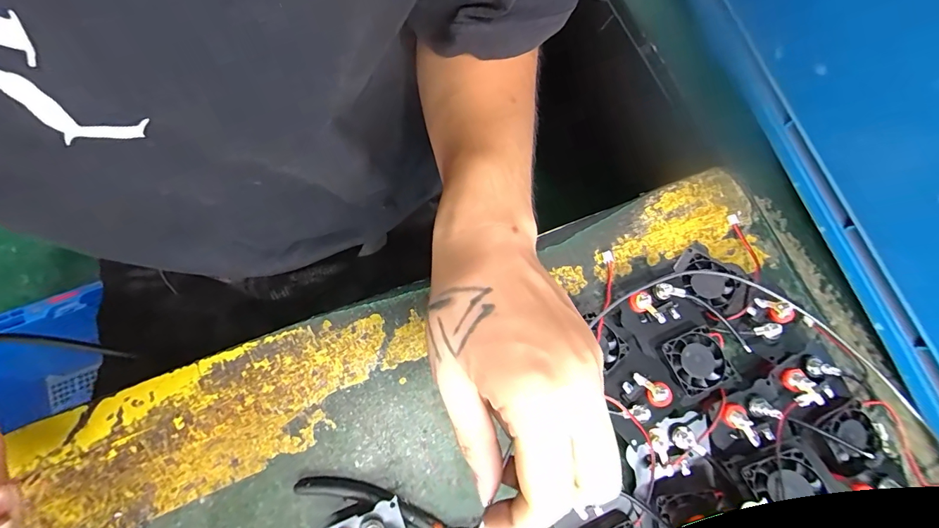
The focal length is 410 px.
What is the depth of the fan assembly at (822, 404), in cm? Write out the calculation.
Edges: (829, 363), (829, 469)
Actual size ~ 7.7 cm
Size in the image = 469 - 363 = 106 px
Depth = focal length * actual size / size in the image = 410 * 7.7 / 106 = 29.8 cm
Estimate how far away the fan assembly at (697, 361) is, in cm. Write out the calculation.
Edges: (686, 332), (711, 391)
Actual size ~ 4.7 cm
Size in the image = sqrt((711 - 686)**2 + (391 - 332)**2) = 64 px
Depth = focal length * actual size / size in the image = 410 * 4.7 / 64 = 30.1 cm
